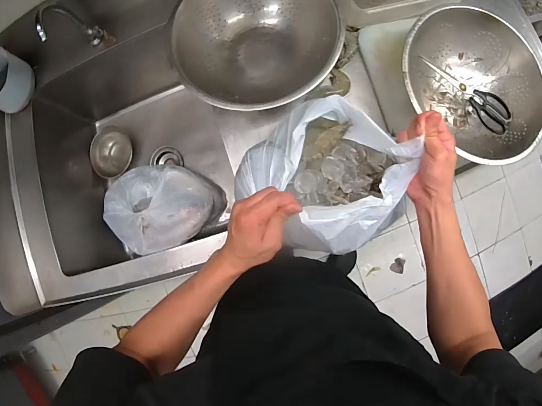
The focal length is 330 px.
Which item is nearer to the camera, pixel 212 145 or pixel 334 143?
pixel 334 143

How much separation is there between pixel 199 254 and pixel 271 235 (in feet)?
0.945

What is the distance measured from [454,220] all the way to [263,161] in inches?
12.13

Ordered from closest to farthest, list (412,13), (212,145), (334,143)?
(334,143) < (412,13) < (212,145)

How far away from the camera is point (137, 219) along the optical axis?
912 millimetres

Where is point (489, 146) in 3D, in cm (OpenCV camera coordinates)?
(43.5, -9.9, 55.6)

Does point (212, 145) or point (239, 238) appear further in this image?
point (212, 145)

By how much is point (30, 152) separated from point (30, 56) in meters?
0.289

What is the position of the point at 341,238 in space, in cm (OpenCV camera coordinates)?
(9.8, 5.2, 46.5)

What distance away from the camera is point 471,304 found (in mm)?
381

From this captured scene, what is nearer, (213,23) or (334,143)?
(334,143)

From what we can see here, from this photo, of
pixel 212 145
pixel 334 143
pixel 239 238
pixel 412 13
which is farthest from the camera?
pixel 212 145

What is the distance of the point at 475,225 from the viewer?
140.9 cm

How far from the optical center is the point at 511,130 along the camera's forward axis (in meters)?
0.544

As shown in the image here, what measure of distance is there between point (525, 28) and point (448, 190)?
663mm

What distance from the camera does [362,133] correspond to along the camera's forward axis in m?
0.481

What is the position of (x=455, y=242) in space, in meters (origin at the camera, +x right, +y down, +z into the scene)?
(0.256, 0.064, 0.415)

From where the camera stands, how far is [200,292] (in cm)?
44.0

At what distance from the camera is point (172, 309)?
425 millimetres

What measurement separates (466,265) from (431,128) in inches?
7.94

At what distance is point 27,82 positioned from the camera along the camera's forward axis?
669mm

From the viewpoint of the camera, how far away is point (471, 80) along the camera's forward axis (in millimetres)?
620

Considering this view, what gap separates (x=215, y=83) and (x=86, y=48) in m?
0.414
